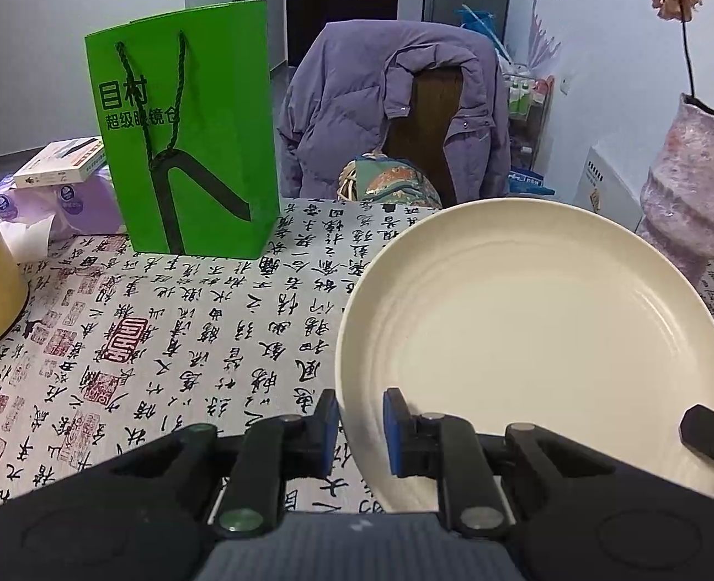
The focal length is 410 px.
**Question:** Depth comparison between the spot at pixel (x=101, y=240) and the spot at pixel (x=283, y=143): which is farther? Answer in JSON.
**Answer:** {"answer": "spot at pixel (x=283, y=143)"}

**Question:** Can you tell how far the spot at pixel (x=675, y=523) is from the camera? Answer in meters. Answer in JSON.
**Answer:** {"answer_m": 0.044}

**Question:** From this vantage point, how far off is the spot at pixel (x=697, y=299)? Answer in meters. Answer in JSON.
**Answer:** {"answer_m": 0.167}

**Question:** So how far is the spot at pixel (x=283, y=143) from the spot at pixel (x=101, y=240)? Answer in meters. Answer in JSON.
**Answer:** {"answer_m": 0.744}

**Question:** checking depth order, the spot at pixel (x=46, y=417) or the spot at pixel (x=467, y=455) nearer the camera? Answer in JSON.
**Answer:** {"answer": "spot at pixel (x=467, y=455)"}

